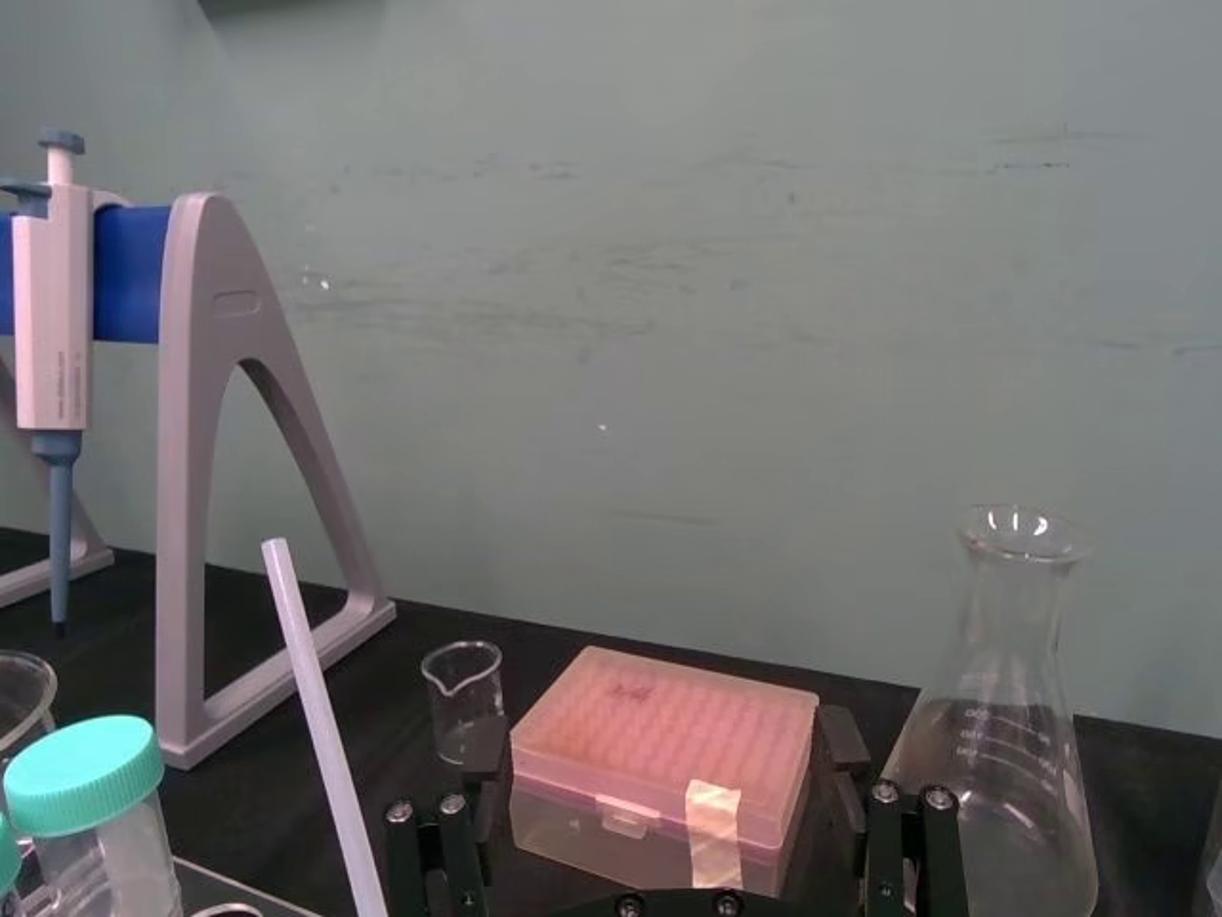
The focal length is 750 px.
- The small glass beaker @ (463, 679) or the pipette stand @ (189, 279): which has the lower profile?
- The small glass beaker
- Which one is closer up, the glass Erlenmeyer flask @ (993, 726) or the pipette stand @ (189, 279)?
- The glass Erlenmeyer flask
